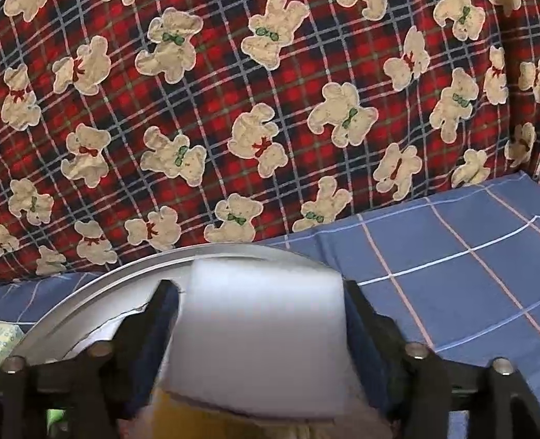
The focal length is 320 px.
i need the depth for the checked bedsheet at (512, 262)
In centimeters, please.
23.6
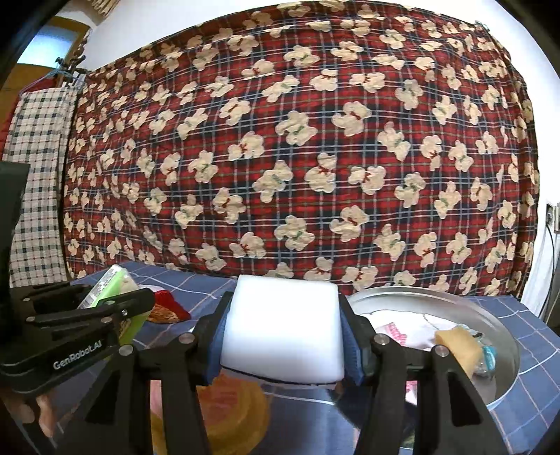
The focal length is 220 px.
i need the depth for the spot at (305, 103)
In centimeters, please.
35.9
